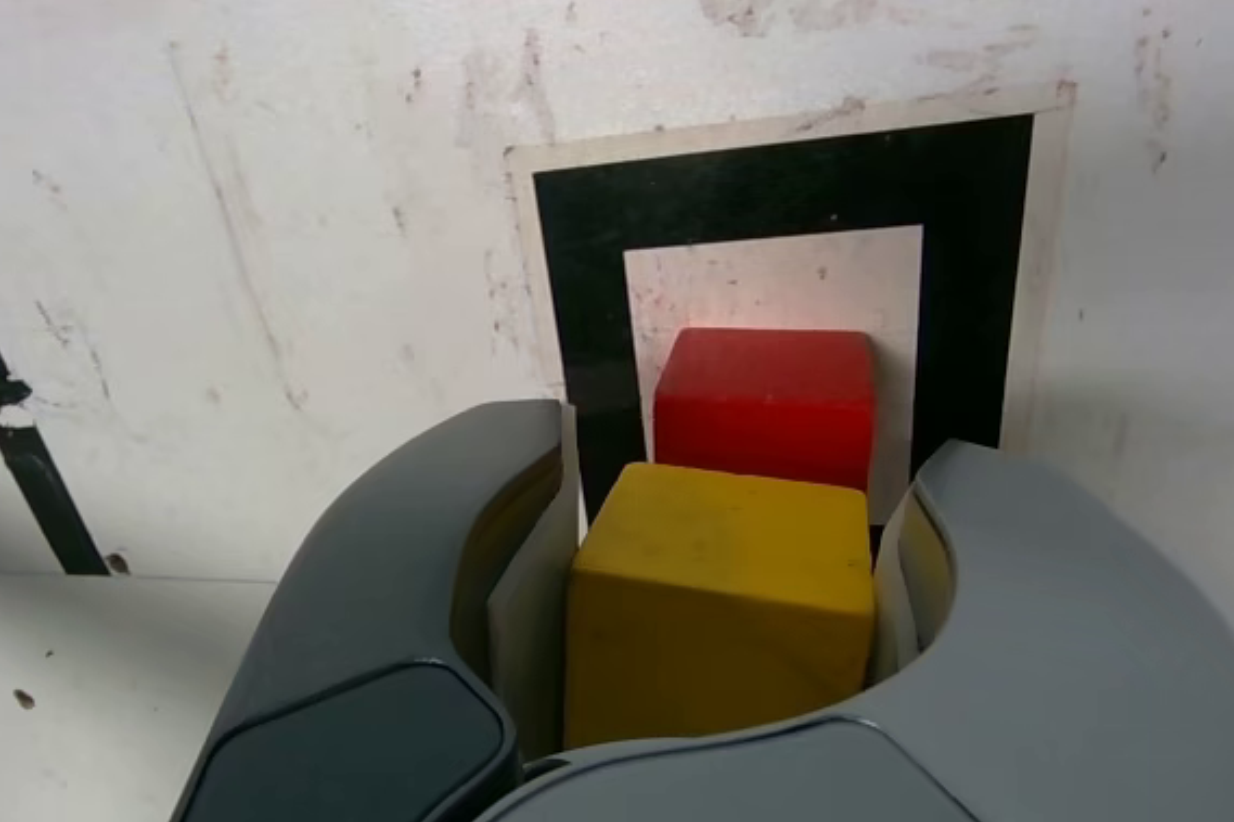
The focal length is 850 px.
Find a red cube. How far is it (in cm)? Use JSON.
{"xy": [762, 402], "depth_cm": 15.2}
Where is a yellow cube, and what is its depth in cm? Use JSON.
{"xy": [675, 636], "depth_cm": 10.9}
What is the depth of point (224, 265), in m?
0.217
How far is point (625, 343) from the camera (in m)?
0.199
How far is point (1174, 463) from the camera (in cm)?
17.9
